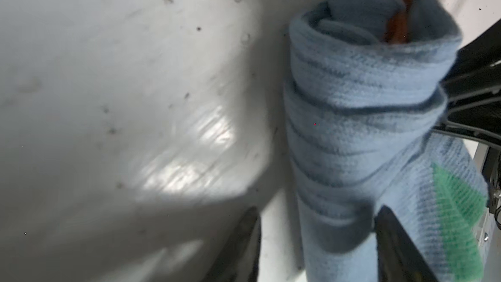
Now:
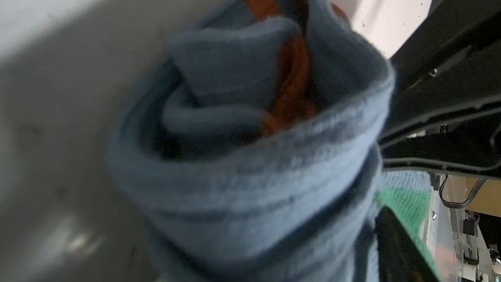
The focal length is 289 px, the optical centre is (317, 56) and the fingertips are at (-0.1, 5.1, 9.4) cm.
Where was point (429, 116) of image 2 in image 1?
[499, 88]
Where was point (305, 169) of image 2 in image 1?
[396, 67]
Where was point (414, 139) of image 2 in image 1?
[484, 115]
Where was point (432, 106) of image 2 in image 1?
out of view
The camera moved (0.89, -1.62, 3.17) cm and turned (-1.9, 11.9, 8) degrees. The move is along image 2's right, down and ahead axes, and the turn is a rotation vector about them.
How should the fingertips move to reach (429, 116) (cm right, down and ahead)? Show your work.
In image 1: (499, 88)
Lens distortion: small
With the camera's turn undone = (499, 88) rotated by (1.9, -11.9, -8) degrees = (426, 57)
Disparity in y = 57 - 116 = -59 px
Pixels from centre = 57 - 56 = 1 px
Depth = (focal length · move down - pixels from centre · move ahead) / disparity = (289 · (-1.62) - 1 · 3.17) / (-59) = (-468.18 - 3.17) / (-59) = -471.35 / (-59) = 8.0 cm
Right of the camera = (x - centre x) · depth / focal length = (429 - 317) · 8.0 / 289 = 3.1 cm
Down from the camera = (y - centre y) · depth / focal length = (116 - 56) · 8.0 / 289 = 1.7 cm
From the fingertips = (right, down, depth) - fingertips = (3.1, 1.7, 8.0) - (-0.1, 5.1, 9.4) = (3.2, -3.4, -1.4) cm
Is that point where the fingertips would close? no
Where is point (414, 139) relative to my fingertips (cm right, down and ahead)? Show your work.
In image 1: (484, 115)
Lens distortion: small
With the camera's turn undone = (484, 115) rotated by (1.9, -11.9, -8) degrees = (416, 83)
Disparity in y = 83 - 139 = -56 px
Pixels from centre = 83 - 56 = 27 px
Depth = (focal length · move down - pixels from centre · move ahead) / disparity = (289 · (-1.62) - 27 · 3.17) / (-56) = (-468.18 - 85.59) / (-56) = -553.77 / (-56) = 9.9 cm
Right of the camera = (x - centre x) · depth / focal length = (414 - 317) · 9.9 / 289 = 3.3 cm
Down from the camera = (y - centre y) · depth / focal length = (139 - 56) · 9.9 / 289 = 2.8 cm
From the fingertips = (right, down, depth) - fingertips = (3.3, 2.8, 9.9) - (-0.1, 5.1, 9.4) = (3.4, -2.3, 0.5) cm
Is that point where the fingertips would close? no
